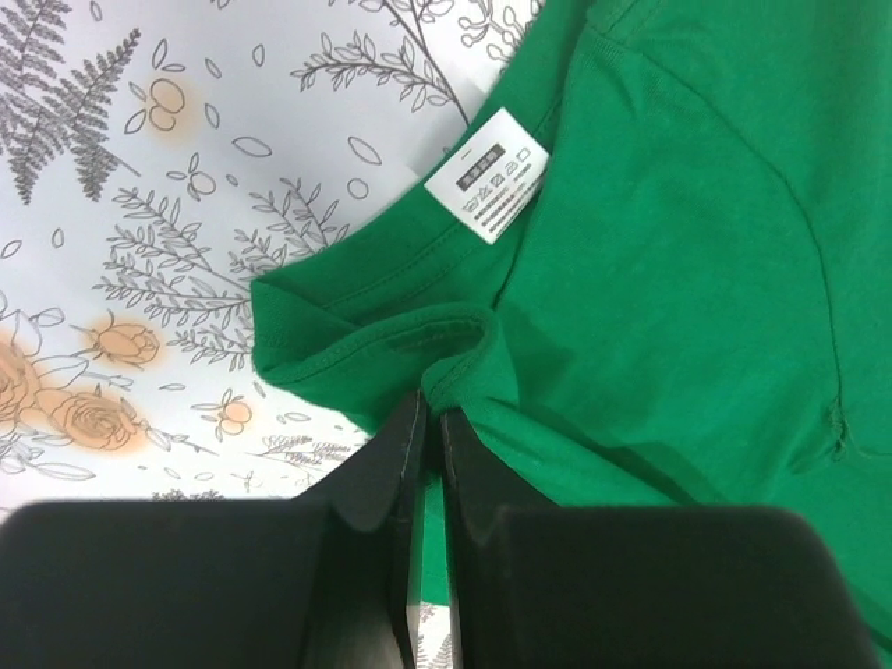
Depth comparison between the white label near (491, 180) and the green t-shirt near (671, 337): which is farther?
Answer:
green t-shirt
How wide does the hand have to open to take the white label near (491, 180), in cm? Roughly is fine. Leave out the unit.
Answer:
3
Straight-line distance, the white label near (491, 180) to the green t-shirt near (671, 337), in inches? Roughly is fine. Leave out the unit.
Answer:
4
